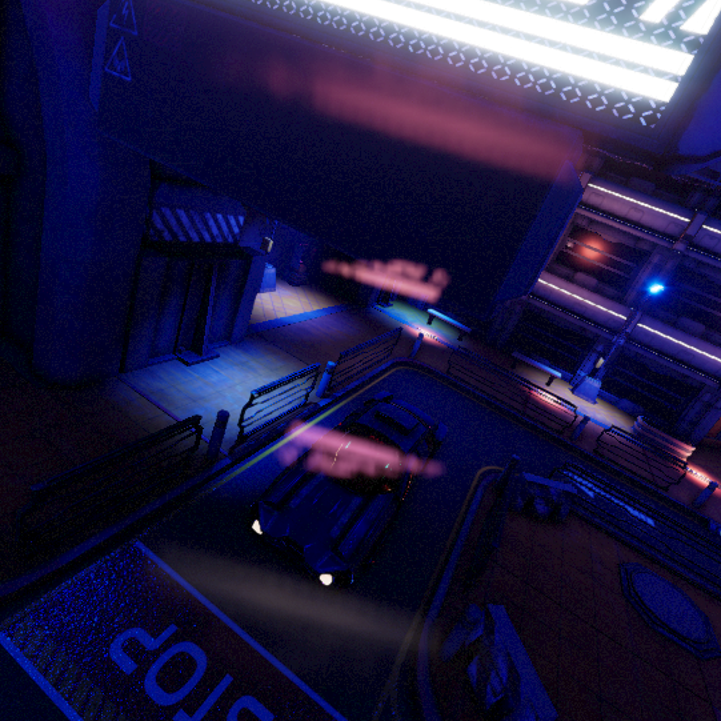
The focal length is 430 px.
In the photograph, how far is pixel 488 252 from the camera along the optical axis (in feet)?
5.57

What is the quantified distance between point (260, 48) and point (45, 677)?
655 centimetres

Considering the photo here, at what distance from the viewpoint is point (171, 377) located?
1034 centimetres

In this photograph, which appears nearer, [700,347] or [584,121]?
[584,121]

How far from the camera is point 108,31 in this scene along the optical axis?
2.30 m

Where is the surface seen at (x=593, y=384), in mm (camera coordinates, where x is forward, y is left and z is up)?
(20304, -11321, -1145)

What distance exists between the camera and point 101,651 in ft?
17.5

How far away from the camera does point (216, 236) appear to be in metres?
11.1

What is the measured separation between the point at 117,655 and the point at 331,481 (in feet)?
11.7

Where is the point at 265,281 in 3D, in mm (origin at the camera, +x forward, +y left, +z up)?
(17602, 3859, 3247)

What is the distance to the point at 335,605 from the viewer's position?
687 centimetres

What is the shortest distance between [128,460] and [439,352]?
13801 mm

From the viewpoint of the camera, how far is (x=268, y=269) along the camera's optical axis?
17.5m

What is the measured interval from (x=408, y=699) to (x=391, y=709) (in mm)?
320

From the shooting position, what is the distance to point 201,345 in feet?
37.0

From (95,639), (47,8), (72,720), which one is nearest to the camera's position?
(72,720)

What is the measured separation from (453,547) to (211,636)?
4.84 m

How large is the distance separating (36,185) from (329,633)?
929 cm

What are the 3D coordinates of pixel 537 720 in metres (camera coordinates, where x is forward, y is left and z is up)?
(5.31, -2.21, -4.47)

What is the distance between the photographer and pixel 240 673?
18.4ft

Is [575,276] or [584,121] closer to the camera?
[584,121]

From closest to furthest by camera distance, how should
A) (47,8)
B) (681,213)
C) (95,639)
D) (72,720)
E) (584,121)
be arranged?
(584,121) < (72,720) < (95,639) < (47,8) < (681,213)

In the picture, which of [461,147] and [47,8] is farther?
[47,8]
